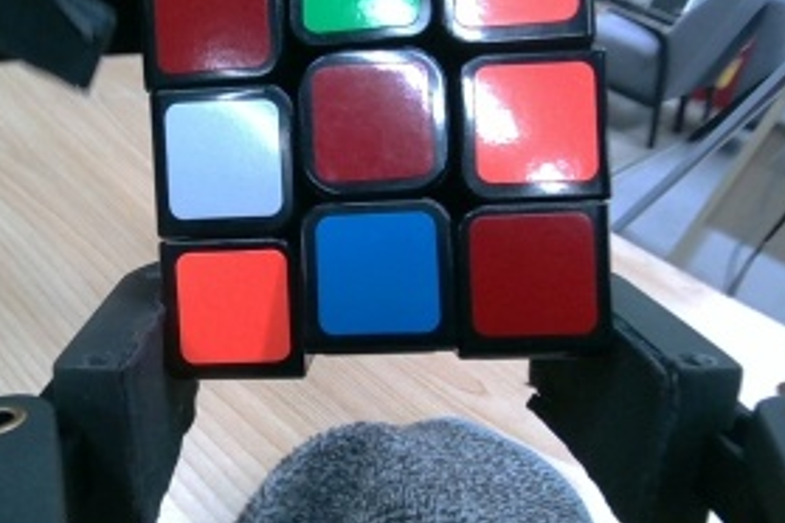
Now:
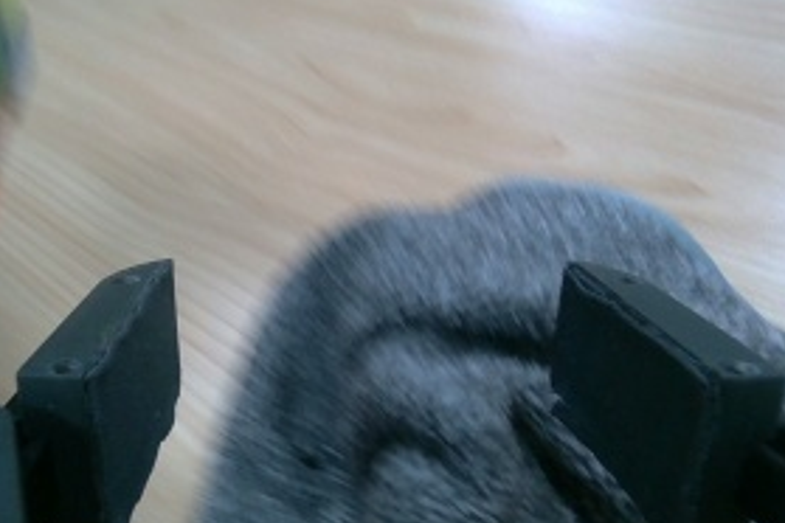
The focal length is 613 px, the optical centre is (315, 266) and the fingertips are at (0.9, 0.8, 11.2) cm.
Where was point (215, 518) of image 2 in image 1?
out of view
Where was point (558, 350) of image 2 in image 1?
out of view
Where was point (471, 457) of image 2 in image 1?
out of view
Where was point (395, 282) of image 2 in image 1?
[397, 492]
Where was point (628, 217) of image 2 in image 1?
[546, 477]
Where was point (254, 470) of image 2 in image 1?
out of view
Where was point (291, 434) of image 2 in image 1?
out of view
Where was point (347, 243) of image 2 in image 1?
[346, 438]
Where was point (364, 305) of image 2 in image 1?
[364, 502]
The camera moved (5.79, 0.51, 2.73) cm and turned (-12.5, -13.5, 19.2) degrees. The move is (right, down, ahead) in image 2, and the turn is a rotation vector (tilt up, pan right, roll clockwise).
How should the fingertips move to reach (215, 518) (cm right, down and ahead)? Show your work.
In image 1: out of view, so can't triangulate
Depth by eye ≈ 14.8 cm
Right of the camera = (x - centre x) · depth / focal length = (215 - 315) · 14.8 / 613 = -2.4 cm
Down from the camera = (y - centre y) · depth / focal length = (518 - 266) · 14.8 / 613 = 6.1 cm
From the fingertips = (right, down, depth) - fingertips = (-2.4, 6.1, 14.8) - (0.9, 0.8, 11.2) = (-3.3, 5.3, 3.6) cm
Would the fingertips close on that exact spot? no
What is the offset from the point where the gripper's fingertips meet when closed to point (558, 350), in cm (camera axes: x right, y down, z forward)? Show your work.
In image 1: out of view, so can't triangulate
Depth by eye ≈ 10.0 cm
Right of the camera = (x - centre x) · depth / focal length = (558 - 315) · 10.0 / 613 = 4.0 cm
Down from the camera = (y - centre y) · depth / focal length = (350 - 266) · 10.0 / 613 = 1.4 cm
From the fingertips = (right, down, depth) - fingertips = (4.0, 1.4, 10.0) - (0.9, 0.8, 11.2) = (3.1, 0.6, -1.2) cm
Would the fingertips close on that exact spot? maybe
